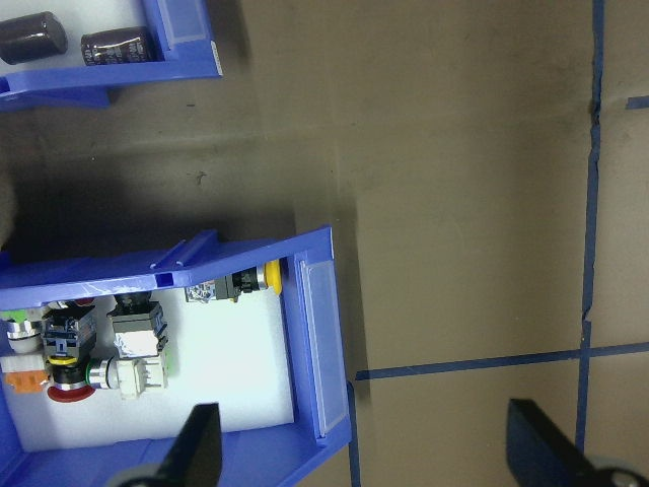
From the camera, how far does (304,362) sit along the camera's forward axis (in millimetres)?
396

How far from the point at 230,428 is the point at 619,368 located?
39.3cm

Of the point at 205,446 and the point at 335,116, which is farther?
the point at 335,116

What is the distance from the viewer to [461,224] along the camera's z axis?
1.431ft

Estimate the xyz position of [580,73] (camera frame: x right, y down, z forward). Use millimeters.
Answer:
(221, -148, 409)

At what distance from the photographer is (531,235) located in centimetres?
44.1

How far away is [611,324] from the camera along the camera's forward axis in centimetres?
46.5

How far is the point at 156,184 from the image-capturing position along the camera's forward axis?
1.369ft

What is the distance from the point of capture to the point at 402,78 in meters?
0.405

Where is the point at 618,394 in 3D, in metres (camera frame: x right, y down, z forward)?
(0.299, 0.156, 0.482)

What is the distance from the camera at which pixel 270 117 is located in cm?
40.8

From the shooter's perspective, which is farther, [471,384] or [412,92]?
[471,384]

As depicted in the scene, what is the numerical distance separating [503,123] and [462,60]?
66 mm

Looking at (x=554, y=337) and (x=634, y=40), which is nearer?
(x=634, y=40)

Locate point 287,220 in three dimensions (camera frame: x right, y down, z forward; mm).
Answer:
(-38, -20, 429)

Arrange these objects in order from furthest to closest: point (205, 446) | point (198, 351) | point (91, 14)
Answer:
point (198, 351), point (91, 14), point (205, 446)

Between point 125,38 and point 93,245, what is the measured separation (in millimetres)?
186

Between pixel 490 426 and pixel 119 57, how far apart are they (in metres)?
0.479

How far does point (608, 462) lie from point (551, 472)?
486 millimetres

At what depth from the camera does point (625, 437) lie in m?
0.494

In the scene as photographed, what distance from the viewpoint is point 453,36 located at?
0.399 m

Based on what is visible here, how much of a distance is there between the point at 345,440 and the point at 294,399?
0.061m

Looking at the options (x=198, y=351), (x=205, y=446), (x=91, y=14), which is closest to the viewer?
(x=205, y=446)
